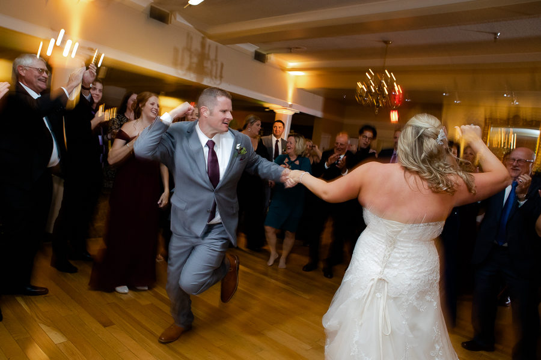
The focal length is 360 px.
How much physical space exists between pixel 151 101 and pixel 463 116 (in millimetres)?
7564

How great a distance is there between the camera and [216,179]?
2.29 meters

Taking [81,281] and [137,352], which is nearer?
[137,352]

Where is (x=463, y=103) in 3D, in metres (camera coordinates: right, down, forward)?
(4.24, -1.69, 7.90)

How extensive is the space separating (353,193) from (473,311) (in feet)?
5.67

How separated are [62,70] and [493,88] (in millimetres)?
7382

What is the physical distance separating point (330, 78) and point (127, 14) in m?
4.78

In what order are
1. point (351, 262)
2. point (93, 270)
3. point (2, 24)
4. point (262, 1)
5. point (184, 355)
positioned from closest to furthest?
point (351, 262)
point (184, 355)
point (93, 270)
point (2, 24)
point (262, 1)

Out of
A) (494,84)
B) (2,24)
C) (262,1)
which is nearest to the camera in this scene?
(2,24)

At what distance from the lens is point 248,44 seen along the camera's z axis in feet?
24.8

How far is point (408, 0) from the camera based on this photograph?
4332 millimetres

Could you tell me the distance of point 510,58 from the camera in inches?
232

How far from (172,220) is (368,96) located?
200 inches

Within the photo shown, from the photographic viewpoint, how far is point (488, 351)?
8.90 ft

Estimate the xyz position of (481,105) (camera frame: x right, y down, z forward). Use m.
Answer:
(4.50, -1.59, 7.63)

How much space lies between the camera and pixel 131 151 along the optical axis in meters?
2.78

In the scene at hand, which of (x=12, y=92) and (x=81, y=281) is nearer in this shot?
(x=12, y=92)

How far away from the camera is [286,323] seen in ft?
9.12

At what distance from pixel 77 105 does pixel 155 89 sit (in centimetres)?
507

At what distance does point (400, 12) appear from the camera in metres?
4.42

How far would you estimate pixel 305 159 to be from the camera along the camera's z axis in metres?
4.05

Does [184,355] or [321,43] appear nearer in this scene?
[184,355]

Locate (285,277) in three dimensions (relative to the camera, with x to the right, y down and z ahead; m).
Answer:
(0.16, 1.04, 3.80)
